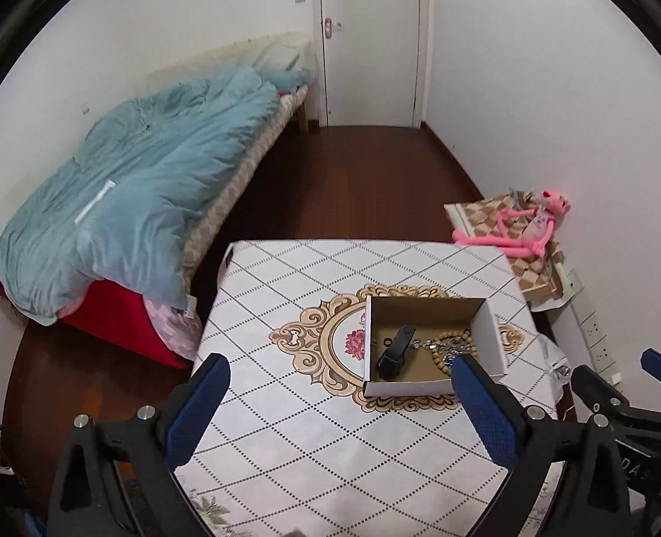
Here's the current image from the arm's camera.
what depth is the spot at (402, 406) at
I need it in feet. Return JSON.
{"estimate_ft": 1.1}

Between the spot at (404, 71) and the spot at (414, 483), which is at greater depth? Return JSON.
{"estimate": "spot at (404, 71)"}

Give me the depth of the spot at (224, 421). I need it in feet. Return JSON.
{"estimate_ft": 1.0}

